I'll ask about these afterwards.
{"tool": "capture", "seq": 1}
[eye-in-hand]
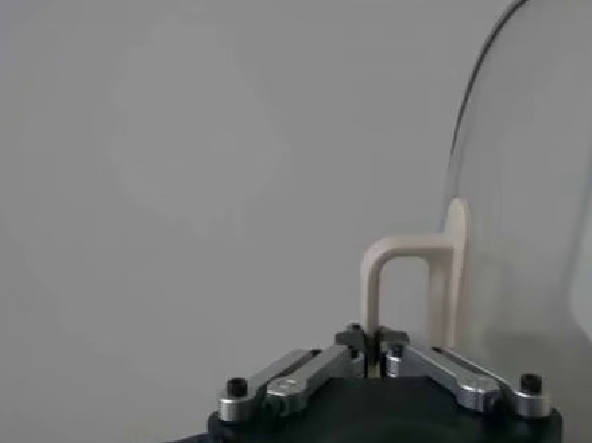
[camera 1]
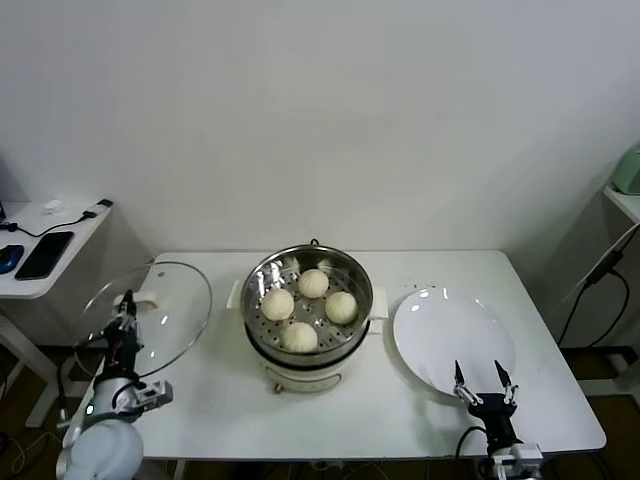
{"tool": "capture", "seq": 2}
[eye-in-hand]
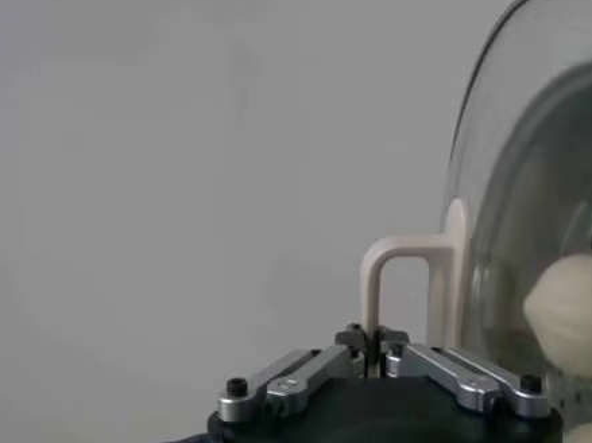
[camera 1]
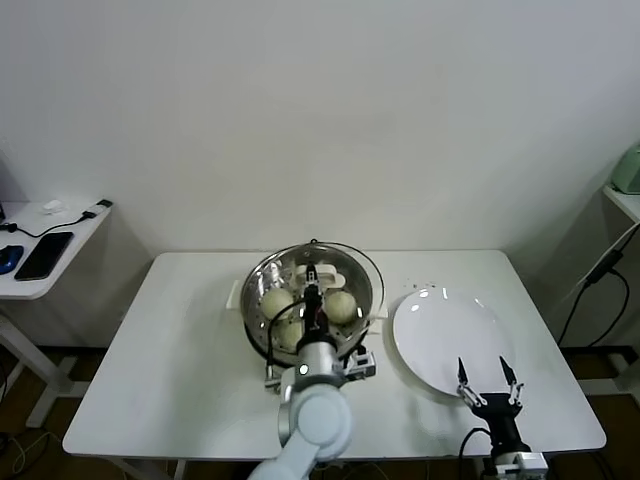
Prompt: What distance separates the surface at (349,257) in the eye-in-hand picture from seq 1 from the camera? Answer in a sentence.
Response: Looking through the camera, the surface at (349,257) in the eye-in-hand picture from seq 1 is about 61.8 cm away.

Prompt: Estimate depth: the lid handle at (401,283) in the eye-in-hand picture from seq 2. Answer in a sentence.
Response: The image puts the lid handle at (401,283) in the eye-in-hand picture from seq 2 at a depth of 54.6 cm.

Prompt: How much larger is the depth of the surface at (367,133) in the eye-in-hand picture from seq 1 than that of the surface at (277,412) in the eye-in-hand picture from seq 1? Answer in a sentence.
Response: The surface at (367,133) in the eye-in-hand picture from seq 1 sits deeper in the scene than the surface at (277,412) in the eye-in-hand picture from seq 1, by 40.5 cm.

